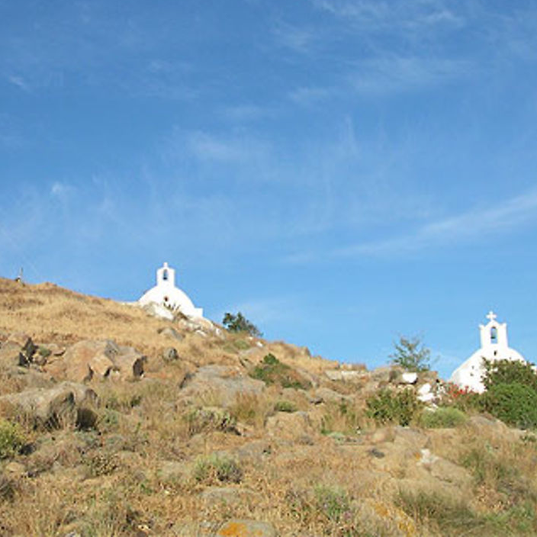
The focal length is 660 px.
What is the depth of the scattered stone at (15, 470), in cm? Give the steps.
Edges: (5, 466), (27, 473)
Physical size ≈ 29.2 cm
Size in pixels = √((27 − 5)² + (473 − 466)²) = 23 px
Distance = focal length × physical size / size in pixels = 660 × 29.2 / 23 = 837.9 cm
